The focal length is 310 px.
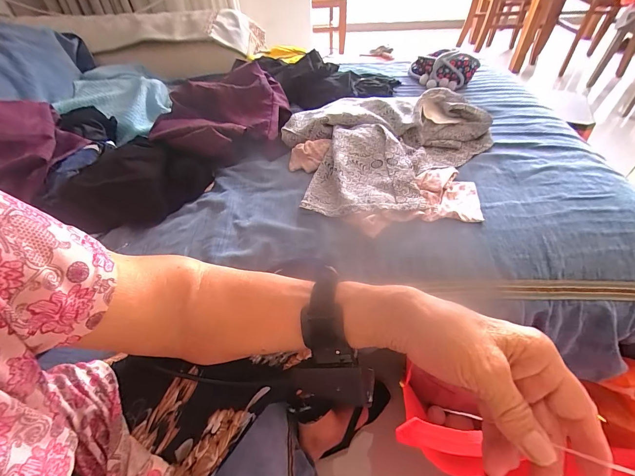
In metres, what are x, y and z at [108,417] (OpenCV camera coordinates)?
(-0.195, 0.167, 0.291)

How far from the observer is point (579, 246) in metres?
0.496

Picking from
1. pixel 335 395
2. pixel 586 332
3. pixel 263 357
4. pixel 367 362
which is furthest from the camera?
pixel 367 362

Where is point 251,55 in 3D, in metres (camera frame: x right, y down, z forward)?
(-0.220, -0.614, 1.051)

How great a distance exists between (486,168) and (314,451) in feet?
2.097

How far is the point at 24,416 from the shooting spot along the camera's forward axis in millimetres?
187

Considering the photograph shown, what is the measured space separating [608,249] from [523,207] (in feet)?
0.440

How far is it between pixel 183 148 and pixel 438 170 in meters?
0.474

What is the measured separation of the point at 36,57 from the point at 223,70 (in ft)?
1.480

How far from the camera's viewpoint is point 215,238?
505mm

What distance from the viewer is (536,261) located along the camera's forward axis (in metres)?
0.484

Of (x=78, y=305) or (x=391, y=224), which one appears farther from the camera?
(x=391, y=224)

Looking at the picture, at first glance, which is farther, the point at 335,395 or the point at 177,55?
the point at 177,55

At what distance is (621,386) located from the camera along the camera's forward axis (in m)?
0.519

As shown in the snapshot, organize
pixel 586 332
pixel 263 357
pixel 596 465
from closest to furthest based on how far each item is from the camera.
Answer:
pixel 596 465 < pixel 263 357 < pixel 586 332

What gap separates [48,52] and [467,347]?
113.0cm

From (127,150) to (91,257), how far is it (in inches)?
15.71

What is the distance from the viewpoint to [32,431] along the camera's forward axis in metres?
0.195

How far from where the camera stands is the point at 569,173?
599 millimetres

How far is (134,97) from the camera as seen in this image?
2.469 feet

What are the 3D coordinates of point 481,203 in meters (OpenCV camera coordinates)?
(0.287, -0.060, 0.548)

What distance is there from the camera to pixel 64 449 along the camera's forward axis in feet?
0.701

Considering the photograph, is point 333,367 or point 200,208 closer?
point 333,367
